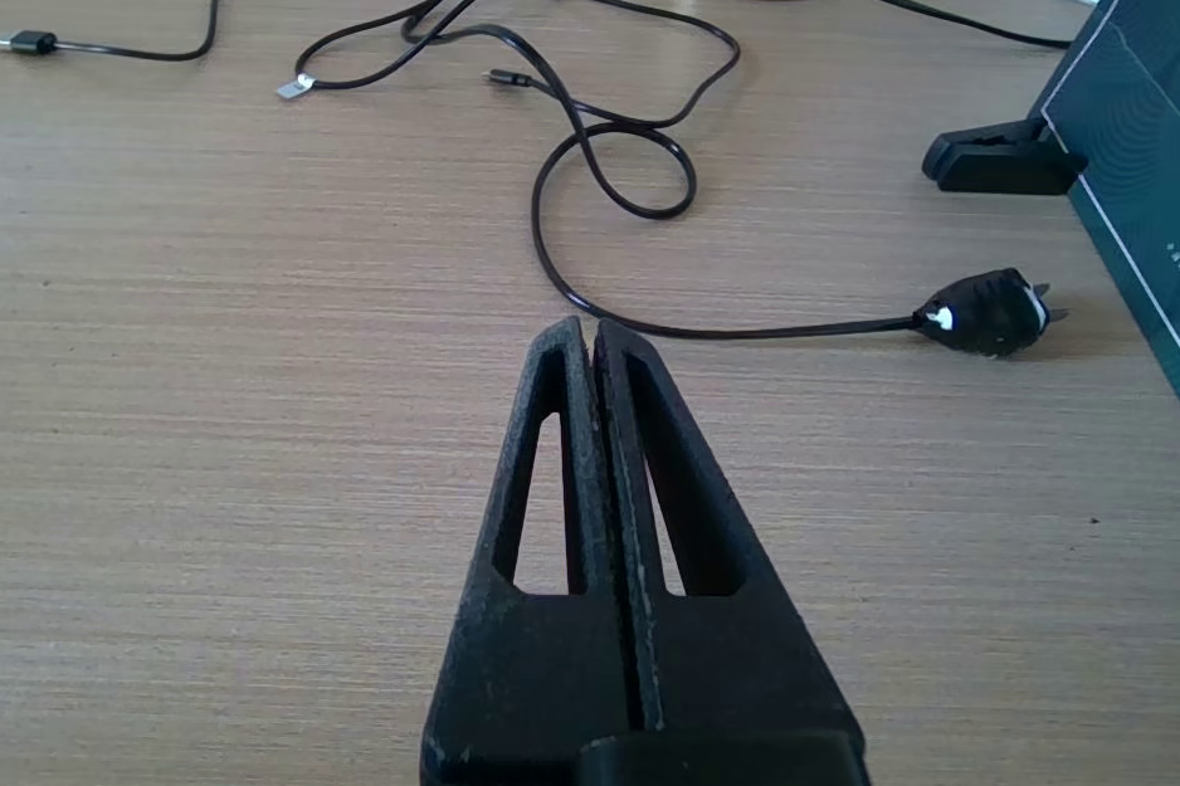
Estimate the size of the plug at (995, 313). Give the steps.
Physical size ≈ 4.4 cm
Edges: (928, 336), (1042, 298)
Size in the image = √((1042 - 928)² + (336 - 298)²) = 120 px
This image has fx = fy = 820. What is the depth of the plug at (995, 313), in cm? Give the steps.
Distance = focal length × physical size / size in the image = 820 × 4.4 / 120 = 30.1 cm
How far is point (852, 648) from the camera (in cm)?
24.2
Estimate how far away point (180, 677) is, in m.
0.228
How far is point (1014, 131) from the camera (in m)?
0.359
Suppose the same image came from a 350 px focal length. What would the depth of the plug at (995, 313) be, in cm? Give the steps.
Distance = focal length × physical size / size in the image = 350 × 4.4 / 120 = 12.8 cm
